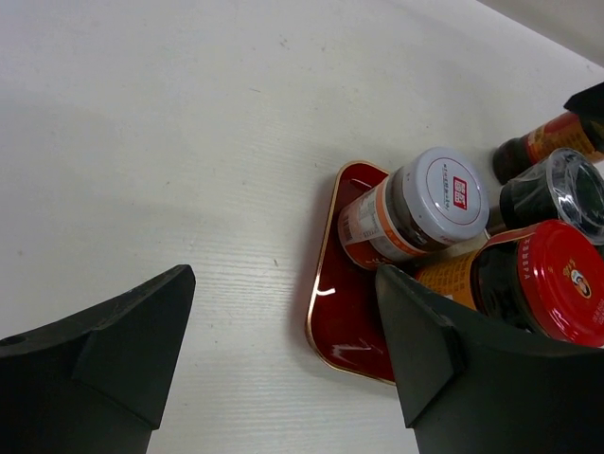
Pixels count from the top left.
Operator: Which of pixel 553,306 and pixel 453,244 is at the front, depth-wise?
Robot: Pixel 553,306.
Operator: What's the range from the camera to pixel 210,92?
Robot: 11.5in.
Operator: If I'm looking through this camera, how far away is pixel 21,343?
Robot: 2.8in.
Operator: What is the depth value of pixel 74,392?
Robot: 2.8in.
Operator: Camera-to-pixel 406,249 range?
Robot: 9.5in.
